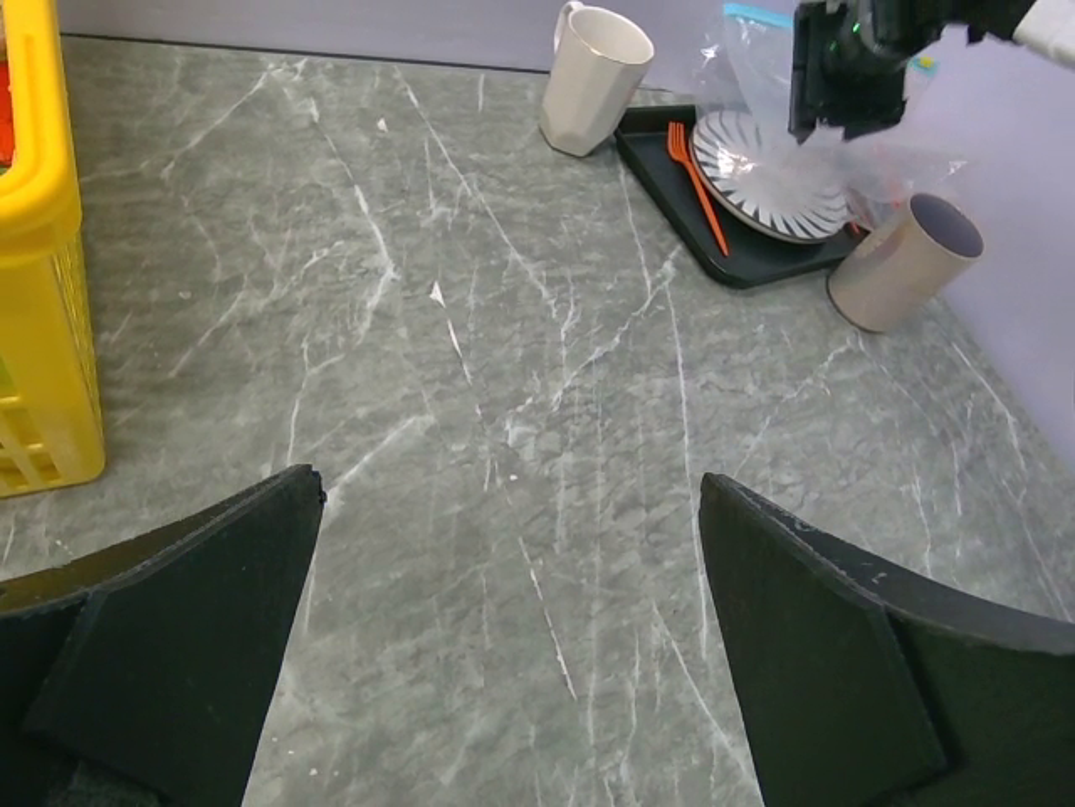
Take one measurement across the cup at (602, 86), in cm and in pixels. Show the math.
True size ≈ 7.6 cm
Edge pixels: (552, 72), (631, 94)
Size in the image = √((631 - 552)² + (94 - 72)²) = 82 px
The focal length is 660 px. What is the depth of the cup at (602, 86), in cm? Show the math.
Distance from the camera = focal length · true size / size in the image = 660 · 7.6 / 82 = 61.2 cm
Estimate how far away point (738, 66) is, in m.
0.760
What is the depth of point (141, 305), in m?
0.434
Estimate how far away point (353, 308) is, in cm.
48.6
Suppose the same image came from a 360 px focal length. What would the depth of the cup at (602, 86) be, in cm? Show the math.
Distance from the camera = focal length · true size / size in the image = 360 · 7.6 / 82 = 33.4 cm
